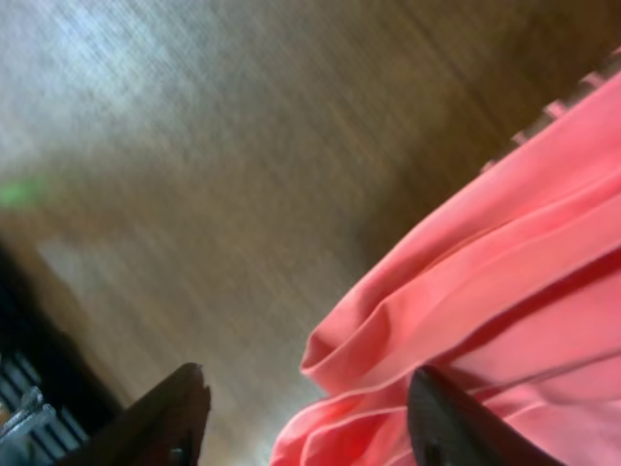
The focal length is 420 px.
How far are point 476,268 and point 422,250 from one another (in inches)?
0.65

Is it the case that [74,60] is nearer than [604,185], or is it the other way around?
[604,185]

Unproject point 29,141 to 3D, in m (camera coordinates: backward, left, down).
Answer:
(-0.206, 0.140, -0.046)

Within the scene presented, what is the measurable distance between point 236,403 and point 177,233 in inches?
3.50

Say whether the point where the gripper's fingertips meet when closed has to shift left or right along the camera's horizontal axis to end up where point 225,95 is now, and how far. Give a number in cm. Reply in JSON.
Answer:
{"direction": "left", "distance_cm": 3.1}

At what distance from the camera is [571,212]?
0.11 metres

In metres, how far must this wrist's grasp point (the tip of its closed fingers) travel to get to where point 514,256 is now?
0.07

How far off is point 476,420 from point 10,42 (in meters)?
0.24

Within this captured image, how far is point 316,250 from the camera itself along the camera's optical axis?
0.16m

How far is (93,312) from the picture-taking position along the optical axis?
0.23m

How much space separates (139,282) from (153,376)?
0.06 metres

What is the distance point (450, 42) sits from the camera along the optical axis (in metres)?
0.12

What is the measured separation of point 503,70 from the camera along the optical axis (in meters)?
0.12

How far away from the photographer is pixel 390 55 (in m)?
0.13

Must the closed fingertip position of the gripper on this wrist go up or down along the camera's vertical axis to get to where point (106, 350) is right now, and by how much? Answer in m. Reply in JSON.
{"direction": "down", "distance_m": 0.031}

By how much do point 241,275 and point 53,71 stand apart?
0.12m

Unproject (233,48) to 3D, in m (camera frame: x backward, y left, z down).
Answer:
(-0.150, 0.028, -0.066)

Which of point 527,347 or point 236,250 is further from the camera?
point 236,250

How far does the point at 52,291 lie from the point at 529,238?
0.24 m

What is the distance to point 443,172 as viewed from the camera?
0.14 m

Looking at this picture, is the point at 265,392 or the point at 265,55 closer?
the point at 265,55

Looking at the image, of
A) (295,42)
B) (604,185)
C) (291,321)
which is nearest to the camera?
(604,185)

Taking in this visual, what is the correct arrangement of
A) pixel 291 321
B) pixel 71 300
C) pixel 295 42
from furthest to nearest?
pixel 71 300, pixel 291 321, pixel 295 42

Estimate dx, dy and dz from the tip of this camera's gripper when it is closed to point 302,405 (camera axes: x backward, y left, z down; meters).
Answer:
(-0.095, 0.003, 0.044)

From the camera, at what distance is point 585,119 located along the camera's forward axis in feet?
0.34

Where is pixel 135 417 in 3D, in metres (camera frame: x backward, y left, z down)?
(-0.066, 0.028, 0.029)

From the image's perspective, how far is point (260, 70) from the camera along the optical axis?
0.487 ft
